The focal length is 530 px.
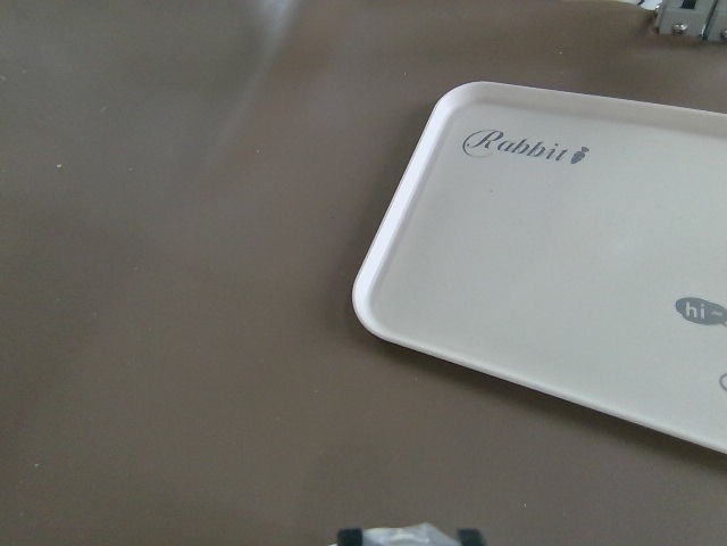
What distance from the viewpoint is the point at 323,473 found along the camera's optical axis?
0.300 metres

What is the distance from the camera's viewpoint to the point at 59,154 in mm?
468

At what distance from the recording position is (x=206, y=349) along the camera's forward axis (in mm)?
351

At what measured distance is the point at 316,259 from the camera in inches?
14.32

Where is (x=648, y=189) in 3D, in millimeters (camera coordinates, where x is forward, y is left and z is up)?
(334, -180, 52)

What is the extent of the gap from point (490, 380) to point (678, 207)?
0.160 meters

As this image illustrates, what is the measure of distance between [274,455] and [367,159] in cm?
21.6

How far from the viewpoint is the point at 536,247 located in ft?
1.092

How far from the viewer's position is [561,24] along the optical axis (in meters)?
0.411

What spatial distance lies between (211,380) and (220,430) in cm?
3.4

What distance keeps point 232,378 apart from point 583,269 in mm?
230

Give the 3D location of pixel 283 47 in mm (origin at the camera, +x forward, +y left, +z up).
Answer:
(469, 73, 200)

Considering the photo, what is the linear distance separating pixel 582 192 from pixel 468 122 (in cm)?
9.8

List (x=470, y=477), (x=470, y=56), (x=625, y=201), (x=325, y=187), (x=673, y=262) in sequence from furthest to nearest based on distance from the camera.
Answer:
(x=470, y=56)
(x=325, y=187)
(x=625, y=201)
(x=673, y=262)
(x=470, y=477)

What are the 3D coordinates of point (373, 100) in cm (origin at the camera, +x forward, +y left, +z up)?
(41.8, -0.7, 13.6)

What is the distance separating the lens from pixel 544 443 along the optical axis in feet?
0.928

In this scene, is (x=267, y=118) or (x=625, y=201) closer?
(x=625, y=201)

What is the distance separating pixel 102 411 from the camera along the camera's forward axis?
346 millimetres

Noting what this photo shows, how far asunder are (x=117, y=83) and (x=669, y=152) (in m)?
0.469

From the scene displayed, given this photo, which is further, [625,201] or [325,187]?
[325,187]

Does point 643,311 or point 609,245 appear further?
point 609,245

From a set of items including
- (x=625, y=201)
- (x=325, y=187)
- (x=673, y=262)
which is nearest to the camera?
(x=673, y=262)

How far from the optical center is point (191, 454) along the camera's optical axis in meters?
0.321
